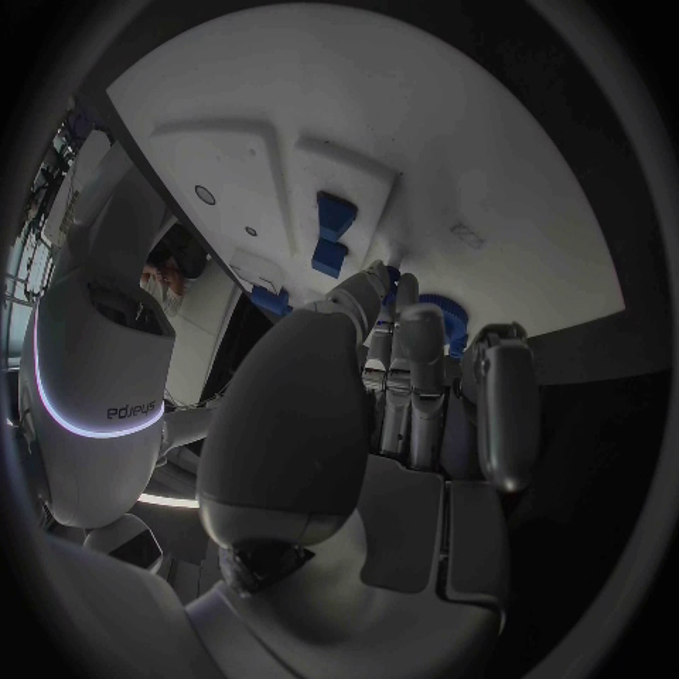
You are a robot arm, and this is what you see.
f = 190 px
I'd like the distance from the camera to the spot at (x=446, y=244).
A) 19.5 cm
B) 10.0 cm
B) 10.0 cm
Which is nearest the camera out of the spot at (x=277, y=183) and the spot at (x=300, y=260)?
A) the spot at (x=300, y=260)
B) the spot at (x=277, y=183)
B) the spot at (x=277, y=183)
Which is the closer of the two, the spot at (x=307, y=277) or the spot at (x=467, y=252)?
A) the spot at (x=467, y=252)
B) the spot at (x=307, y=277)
A) the spot at (x=467, y=252)
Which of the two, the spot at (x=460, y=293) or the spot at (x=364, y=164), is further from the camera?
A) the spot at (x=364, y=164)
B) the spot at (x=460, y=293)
B) the spot at (x=460, y=293)
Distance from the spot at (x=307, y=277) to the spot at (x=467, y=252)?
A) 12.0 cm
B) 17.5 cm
B) 17.5 cm
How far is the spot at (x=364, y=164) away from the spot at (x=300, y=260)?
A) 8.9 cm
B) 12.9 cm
B) 12.9 cm
